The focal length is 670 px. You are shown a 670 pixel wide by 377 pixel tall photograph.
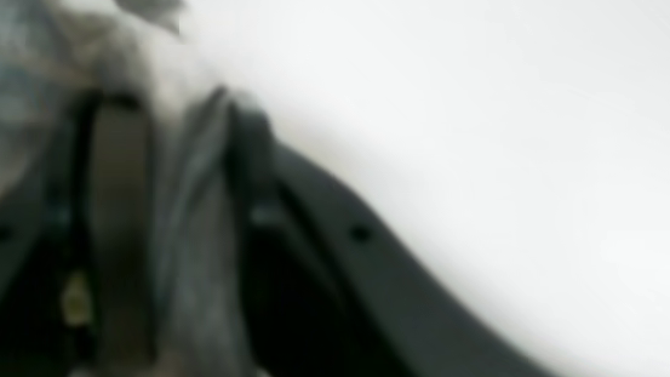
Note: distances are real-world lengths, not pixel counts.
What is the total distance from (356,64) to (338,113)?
1.1cm

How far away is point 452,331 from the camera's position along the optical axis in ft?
0.239

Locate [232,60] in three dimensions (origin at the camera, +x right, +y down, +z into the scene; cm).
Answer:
(-2.4, -2.9, 14.9)

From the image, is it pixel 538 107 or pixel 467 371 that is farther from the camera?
pixel 538 107

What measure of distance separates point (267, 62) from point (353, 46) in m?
0.019

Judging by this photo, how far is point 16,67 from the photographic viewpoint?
11.5 cm

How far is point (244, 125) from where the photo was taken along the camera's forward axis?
102 mm

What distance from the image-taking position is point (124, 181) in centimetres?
9.0

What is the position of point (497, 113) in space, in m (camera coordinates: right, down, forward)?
(0.032, -0.016, 0.148)

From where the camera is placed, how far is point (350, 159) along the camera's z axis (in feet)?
0.491

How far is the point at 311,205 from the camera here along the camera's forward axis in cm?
9.2

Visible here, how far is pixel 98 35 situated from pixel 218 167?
0.033m

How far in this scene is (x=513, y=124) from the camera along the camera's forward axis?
0.148m

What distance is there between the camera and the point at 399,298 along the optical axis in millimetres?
76

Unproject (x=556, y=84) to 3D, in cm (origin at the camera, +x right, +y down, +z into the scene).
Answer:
(4.3, -2.1, 14.7)

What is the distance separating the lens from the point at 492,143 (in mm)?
149

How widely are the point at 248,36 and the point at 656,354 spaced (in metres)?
0.105

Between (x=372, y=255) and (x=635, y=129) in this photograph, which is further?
(x=635, y=129)

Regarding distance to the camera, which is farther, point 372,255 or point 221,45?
point 221,45
